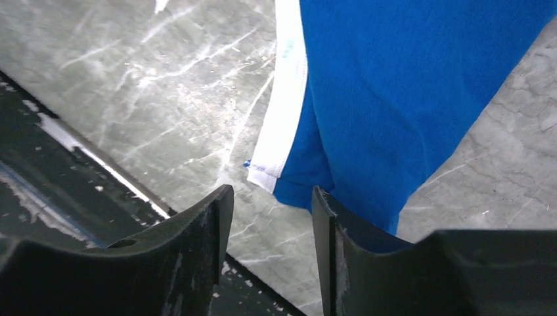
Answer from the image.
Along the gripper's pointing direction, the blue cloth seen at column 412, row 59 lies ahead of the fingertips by 0.050 m.
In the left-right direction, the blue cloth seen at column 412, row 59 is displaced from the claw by 0.072 m right.
